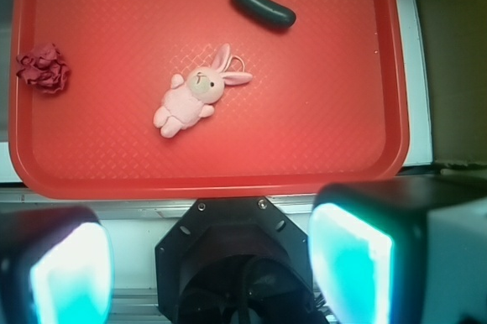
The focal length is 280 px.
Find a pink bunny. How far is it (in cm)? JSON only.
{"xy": [187, 101], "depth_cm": 26.0}
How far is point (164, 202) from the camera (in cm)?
28.2
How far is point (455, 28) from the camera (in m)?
0.27
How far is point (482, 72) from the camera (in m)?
0.24
